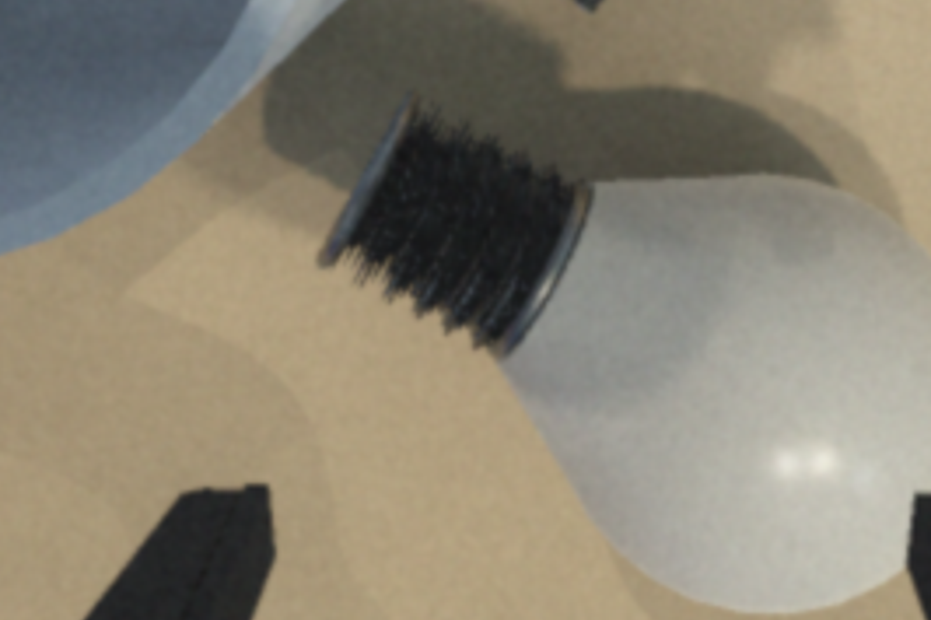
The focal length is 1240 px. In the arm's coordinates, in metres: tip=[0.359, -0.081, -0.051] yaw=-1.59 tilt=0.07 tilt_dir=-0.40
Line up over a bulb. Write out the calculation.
Bulb: at (691, 355)
Where the gripper would land: (583, 302)
Gap right in the image ≈ 0.012 m
Gap up in the image ≈ -0.004 m
Image right, in the arm's axes = (cos(yaw), sin(yaw)) = (cos(-1.59), sin(-1.59)) = (-0.019, -1.000)
Image up, in the arm's axes = (-sin(yaw), cos(yaw)) = (1.000, -0.019)
Move = gap right · image right + gap up · image up = 0.012 · (-0.019, -1.000) + (-0.004) · (1.000, -0.019) = (-0.004, -0.012) m
New position = tip + move = (0.359, -0.081) + (-0.004, -0.012) = (0.355, -0.093) m
Length of the move = √((-0.004)² + (-0.012)²) = 0.013 m
Already lined up (within 0.02 m)? 0.013 < 0.02, so yes
